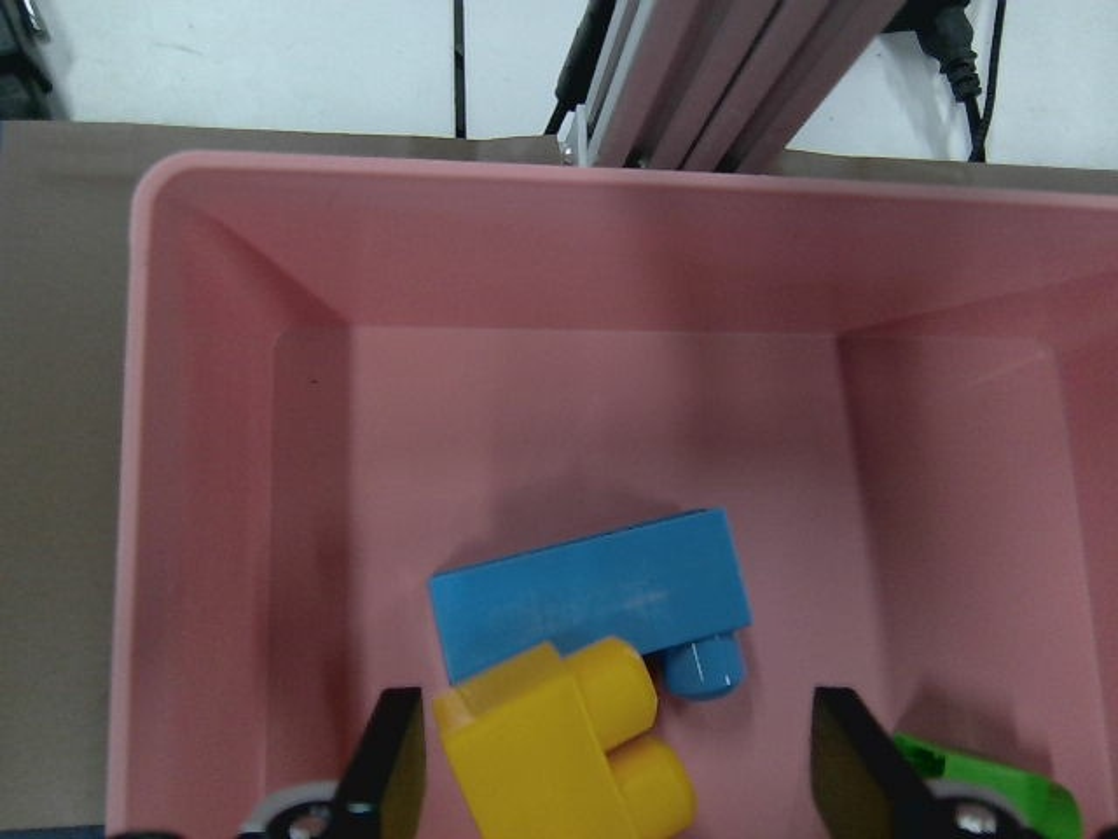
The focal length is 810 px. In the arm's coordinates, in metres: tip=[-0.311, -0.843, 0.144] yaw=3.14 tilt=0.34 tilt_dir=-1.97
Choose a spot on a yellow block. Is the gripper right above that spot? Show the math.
Yellow block: at (530, 729)
Going straight down, the gripper lands at: (570, 672)
Gap right in the image: about -0.012 m
Gap up in the image: about -0.015 m
Image right, in the arm's axes = (cos(yaw), sin(yaw)) = (cos(3.14), sin(3.14)) = (-1.000, 0.002)
Image up, in the arm's axes = (-sin(yaw), cos(yaw)) = (-0.002, -1.000)
Move = gap right * image right + gap up * image up = -0.012 * (-1.000, 0.002) + (-0.015) * (-0.002, -1.000) = (0.012, 0.015) m
Goal = tip + move = (-0.311, -0.843) + (0.012, 0.015) = (-0.299, -0.828) m
Distance to move = sqrt(0.012^2 + 0.015^2) = 0.019 m
Lined up (within 0.02 m)? 0.019 < 0.02, so yes
